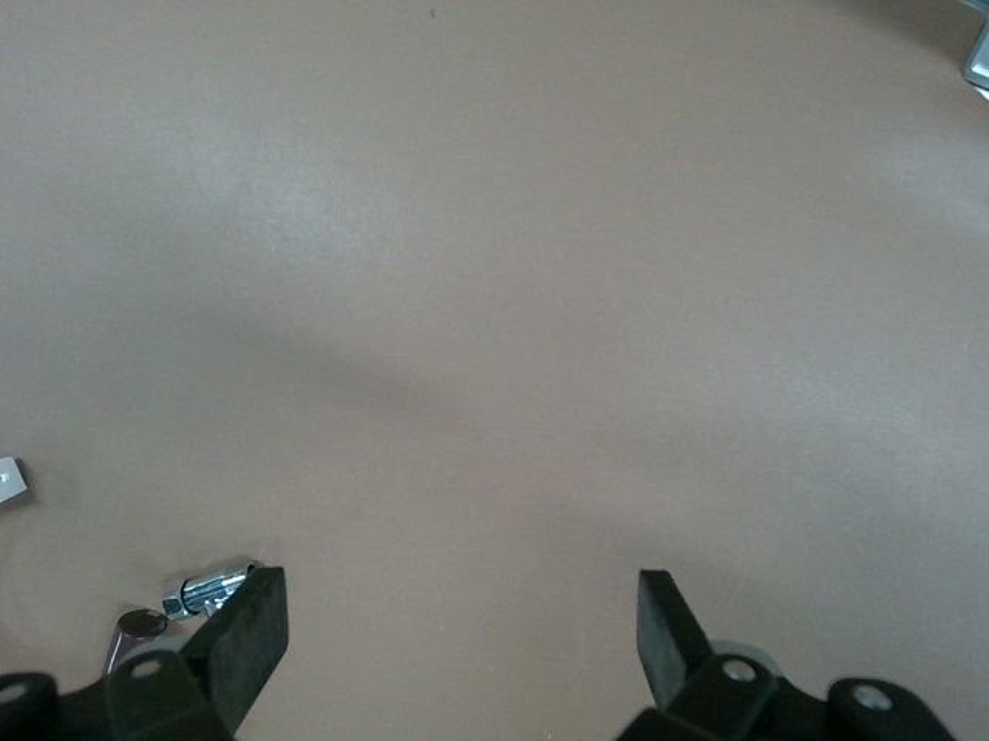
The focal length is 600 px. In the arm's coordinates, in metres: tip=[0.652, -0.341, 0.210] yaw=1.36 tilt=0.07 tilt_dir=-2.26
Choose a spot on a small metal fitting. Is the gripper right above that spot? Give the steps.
Small metal fitting: at (190, 595)
Going straight down, the gripper lands at: (504, 456)
Offset right in the picture: about -0.204 m
Offset up in the picture: about -0.087 m
Picture right, in the arm's axes = (cos(yaw), sin(yaw)) = (cos(1.36), sin(1.36)) = (0.209, 0.978)
Picture up, in the arm's axes = (-sin(yaw), cos(yaw)) = (-0.978, 0.209)
Move = offset right * picture right + offset up * picture up = -0.204 * (0.209, 0.978) + (-0.087) * (-0.978, 0.209) = (0.042, -0.218) m
Target = tip + move = (0.652, -0.341) + (0.042, -0.218) = (0.694, -0.559) m
Distance to move = sqrt(0.042^2 + (-0.218)^2) = 0.222 m
Lined up (within 0.02 m)? 0.222 >= 0.02, so no
